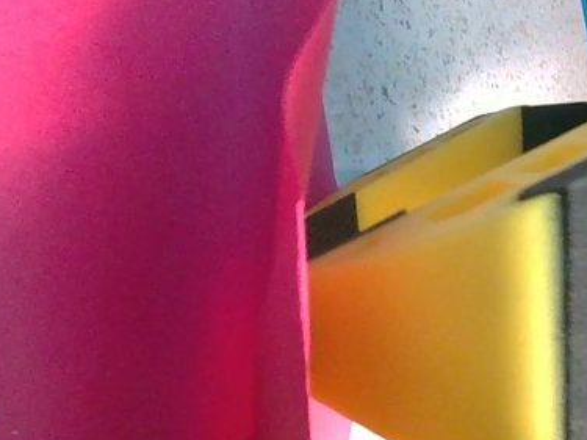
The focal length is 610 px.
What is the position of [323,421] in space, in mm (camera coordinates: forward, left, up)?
(131, -7, -44)

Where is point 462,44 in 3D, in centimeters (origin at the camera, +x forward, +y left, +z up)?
(24.3, -6.7, 6.8)

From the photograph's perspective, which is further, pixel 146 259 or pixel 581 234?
pixel 146 259

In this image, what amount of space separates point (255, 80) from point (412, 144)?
0.258ft

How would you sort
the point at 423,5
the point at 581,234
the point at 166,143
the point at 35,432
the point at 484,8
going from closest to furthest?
1. the point at 581,234
2. the point at 35,432
3. the point at 166,143
4. the point at 423,5
5. the point at 484,8

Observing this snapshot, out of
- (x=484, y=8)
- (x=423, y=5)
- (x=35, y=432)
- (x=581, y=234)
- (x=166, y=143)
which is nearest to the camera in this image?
(x=581, y=234)

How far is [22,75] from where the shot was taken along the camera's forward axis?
0.088m

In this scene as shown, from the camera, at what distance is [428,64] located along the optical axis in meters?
0.211

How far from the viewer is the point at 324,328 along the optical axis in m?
0.080

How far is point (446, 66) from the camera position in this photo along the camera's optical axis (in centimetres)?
22.7

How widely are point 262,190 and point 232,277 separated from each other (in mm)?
20

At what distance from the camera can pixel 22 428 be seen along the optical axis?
7.9 centimetres

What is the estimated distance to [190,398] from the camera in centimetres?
10.1

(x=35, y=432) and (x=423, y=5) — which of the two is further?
(x=423, y=5)

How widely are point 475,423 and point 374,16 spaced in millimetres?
145

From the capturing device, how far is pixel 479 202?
0.228ft

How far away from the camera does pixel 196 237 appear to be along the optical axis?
0.109 meters

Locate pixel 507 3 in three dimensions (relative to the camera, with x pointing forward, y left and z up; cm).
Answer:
(30.8, -10.7, 10.7)

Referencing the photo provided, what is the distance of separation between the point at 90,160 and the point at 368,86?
0.099 metres

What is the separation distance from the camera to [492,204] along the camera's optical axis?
65mm

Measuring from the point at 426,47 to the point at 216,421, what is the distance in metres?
0.155

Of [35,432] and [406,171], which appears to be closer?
[35,432]

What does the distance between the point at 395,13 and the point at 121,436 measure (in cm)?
15.5
